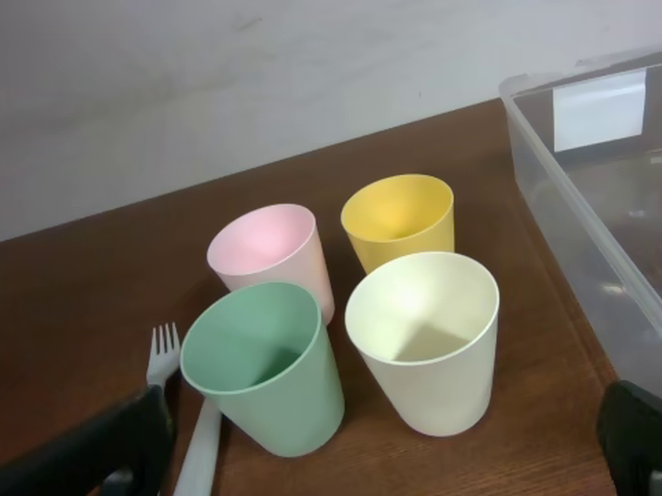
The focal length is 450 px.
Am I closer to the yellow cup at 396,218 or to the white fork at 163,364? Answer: the yellow cup
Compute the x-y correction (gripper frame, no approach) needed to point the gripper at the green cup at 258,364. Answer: To center the green cup at 258,364 on the tool axis, the gripper moves 8.6 cm left and 12.3 cm down.
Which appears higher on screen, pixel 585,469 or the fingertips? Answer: The fingertips are higher in the picture.
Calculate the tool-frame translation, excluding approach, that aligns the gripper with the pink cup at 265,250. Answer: In the gripper's own frame, pointing the fingers straight at the pink cup at 265,250 calls for a shift of 9.6 cm left and 7.9 cm down.
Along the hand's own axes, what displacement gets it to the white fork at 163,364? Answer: Move 17.5 cm left, 15.8 cm down and 19.7 cm forward.
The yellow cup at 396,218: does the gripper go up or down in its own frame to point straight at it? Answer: It's down.
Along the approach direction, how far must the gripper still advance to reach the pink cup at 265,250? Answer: Around 23.5 cm to go.
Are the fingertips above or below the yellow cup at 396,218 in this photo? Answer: In the photo, the fingertips are below the yellow cup at 396,218.
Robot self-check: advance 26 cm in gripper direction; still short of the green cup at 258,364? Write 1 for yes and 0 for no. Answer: 0
